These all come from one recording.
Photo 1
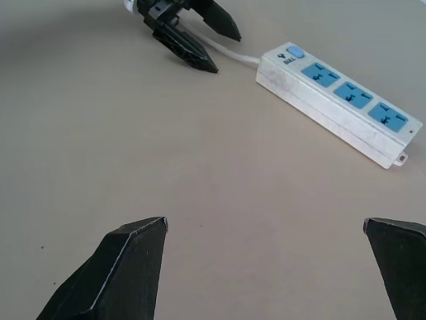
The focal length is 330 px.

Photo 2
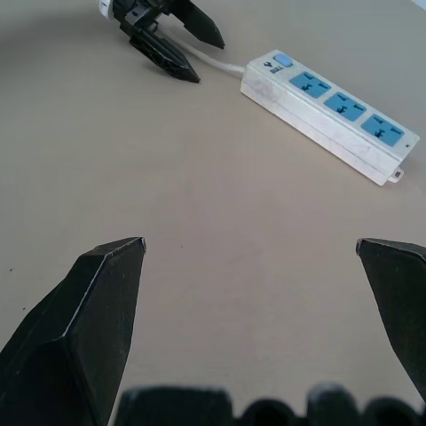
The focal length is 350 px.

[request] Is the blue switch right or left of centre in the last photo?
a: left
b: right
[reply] b
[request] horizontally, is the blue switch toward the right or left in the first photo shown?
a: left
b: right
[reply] b
